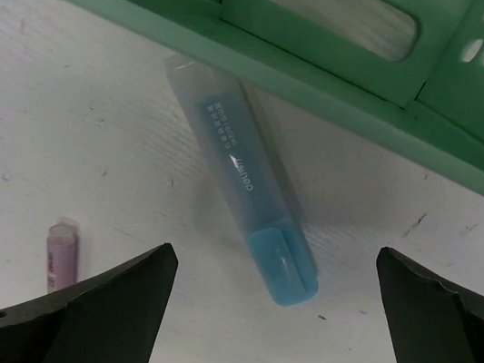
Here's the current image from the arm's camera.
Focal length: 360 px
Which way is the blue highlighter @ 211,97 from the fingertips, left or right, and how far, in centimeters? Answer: left by 2.3 centimeters
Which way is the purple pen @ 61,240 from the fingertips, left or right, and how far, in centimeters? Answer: left by 10.3 centimeters
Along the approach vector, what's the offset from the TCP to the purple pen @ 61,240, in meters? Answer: 0.013 meters
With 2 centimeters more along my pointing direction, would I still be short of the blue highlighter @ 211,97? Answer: yes
